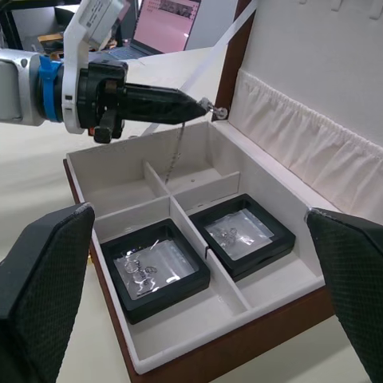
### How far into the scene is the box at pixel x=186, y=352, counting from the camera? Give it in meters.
Somewhere near 0.166 meters.

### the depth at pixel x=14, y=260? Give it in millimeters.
Estimated at 63 millimeters.

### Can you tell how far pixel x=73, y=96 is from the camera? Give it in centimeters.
24.5 centimeters or so.

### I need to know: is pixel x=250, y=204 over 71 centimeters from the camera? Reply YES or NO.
NO

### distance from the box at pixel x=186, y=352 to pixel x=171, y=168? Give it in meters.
That's roughly 0.222 meters.

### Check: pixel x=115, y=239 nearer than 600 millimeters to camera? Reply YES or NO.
YES

